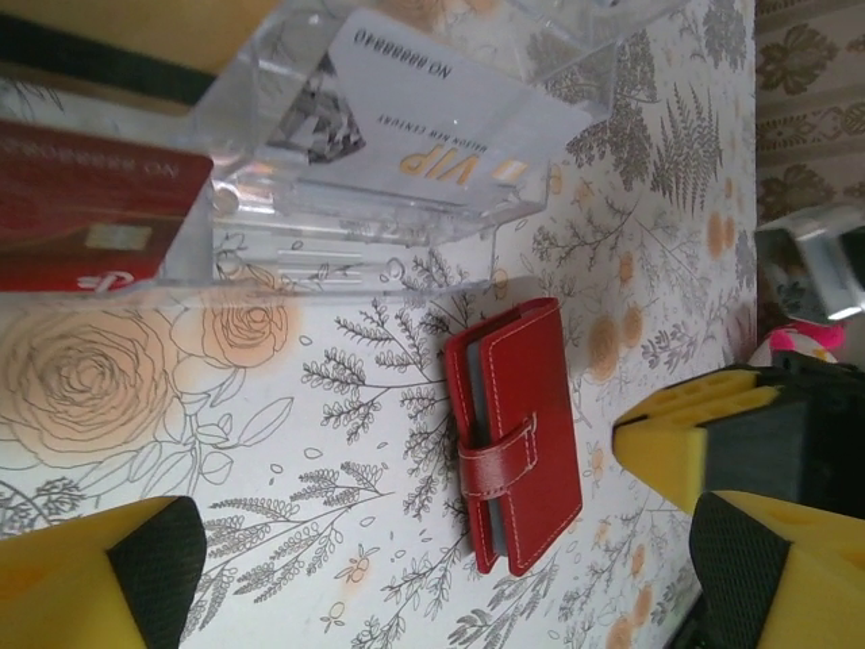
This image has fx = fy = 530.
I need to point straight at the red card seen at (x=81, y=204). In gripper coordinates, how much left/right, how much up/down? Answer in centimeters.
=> left: 6.6 centimeters, up: 5.0 centimeters
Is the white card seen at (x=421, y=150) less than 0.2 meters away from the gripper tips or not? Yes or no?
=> yes
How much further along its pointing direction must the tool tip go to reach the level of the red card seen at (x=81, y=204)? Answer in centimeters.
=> 2.4 centimeters
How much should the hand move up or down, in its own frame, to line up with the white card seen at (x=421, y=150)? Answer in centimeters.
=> up: 5.3 centimeters
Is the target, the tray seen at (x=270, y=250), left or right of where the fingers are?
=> left
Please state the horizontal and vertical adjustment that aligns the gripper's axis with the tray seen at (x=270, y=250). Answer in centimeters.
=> left: 5.2 centimeters, up: 2.3 centimeters
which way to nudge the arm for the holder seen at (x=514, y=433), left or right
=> right
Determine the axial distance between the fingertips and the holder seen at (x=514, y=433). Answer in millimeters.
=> 99 millimeters
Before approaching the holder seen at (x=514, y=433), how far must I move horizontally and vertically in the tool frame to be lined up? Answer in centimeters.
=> right: 2.8 centimeters, down: 5.7 centimeters
